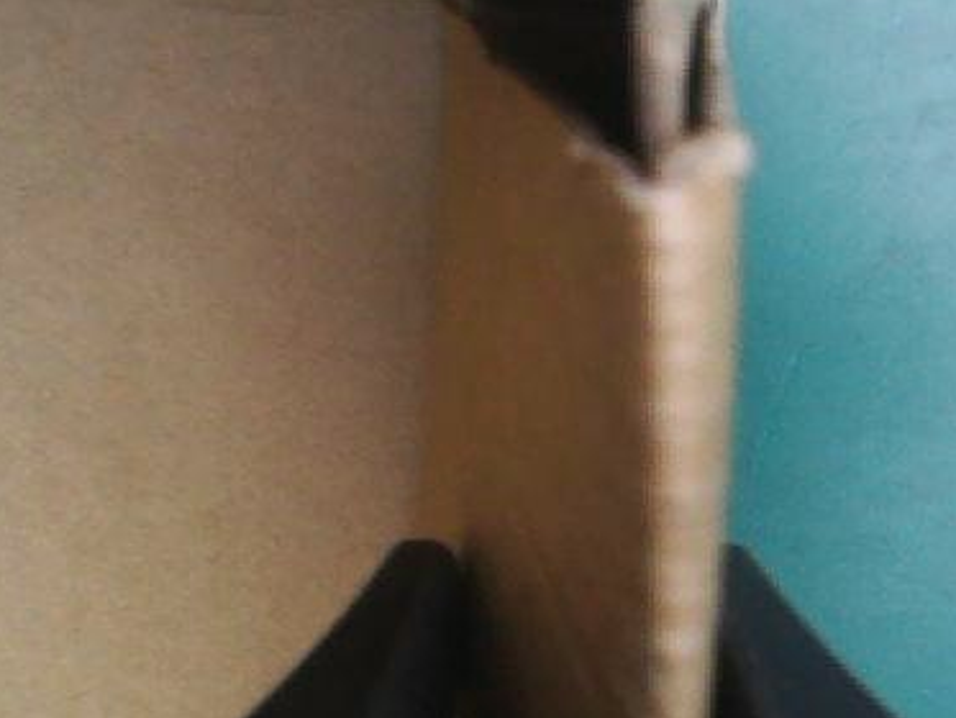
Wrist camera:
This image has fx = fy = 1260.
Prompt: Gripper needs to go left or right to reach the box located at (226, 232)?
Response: That's left.

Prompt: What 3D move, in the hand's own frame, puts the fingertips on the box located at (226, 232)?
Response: Move 4.1 centimeters to the left, 2.7 centimeters up and 4.4 centimeters forward.

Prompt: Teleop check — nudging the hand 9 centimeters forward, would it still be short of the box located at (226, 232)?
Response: no

